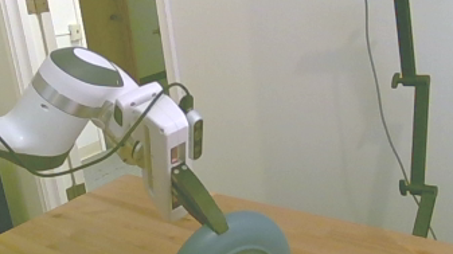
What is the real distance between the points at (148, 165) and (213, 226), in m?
0.15
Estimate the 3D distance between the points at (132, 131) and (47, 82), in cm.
12.6
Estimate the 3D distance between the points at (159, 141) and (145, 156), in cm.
8.4
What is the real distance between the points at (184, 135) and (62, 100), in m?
0.17
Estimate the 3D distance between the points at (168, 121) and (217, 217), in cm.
13.1
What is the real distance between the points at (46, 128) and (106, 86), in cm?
9.6
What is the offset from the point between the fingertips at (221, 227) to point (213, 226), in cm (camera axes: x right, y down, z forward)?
-1.0, -0.3, -0.8
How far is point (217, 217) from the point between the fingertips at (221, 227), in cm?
1.4
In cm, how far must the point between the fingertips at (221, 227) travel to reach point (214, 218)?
1.5
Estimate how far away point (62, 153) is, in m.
0.73
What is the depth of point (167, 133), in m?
0.63
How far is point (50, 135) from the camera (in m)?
0.70
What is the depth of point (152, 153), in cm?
68.8
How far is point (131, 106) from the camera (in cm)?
66.5
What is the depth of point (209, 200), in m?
0.65
